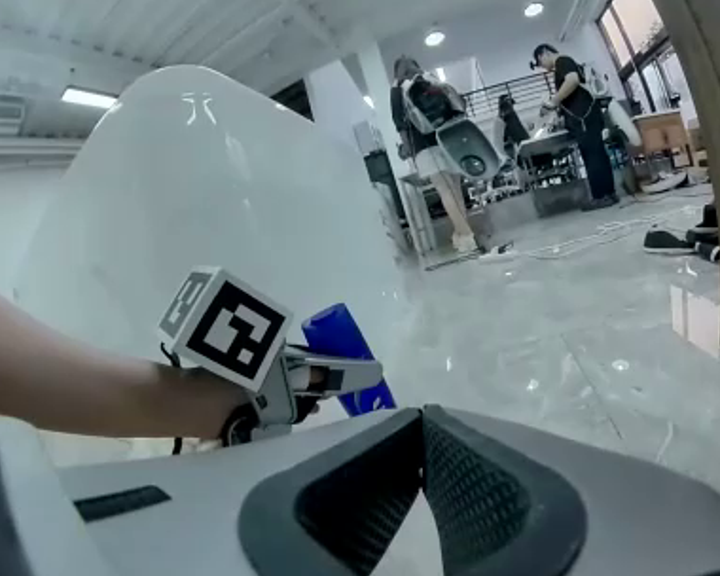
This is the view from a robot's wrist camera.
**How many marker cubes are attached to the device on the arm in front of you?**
There is one marker cube on the device.

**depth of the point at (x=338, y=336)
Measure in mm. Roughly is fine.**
That's 292 mm.

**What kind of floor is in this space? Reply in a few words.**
Shiny, light-coloured floor

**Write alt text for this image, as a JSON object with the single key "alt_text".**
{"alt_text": "Wrist-level view of an arm wearing a gripper device with a black-and-white marker cube, next to a blue object and a large glossy white shape, with people standing in the background."}

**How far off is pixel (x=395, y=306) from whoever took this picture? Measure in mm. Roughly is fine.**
That's 928 mm.

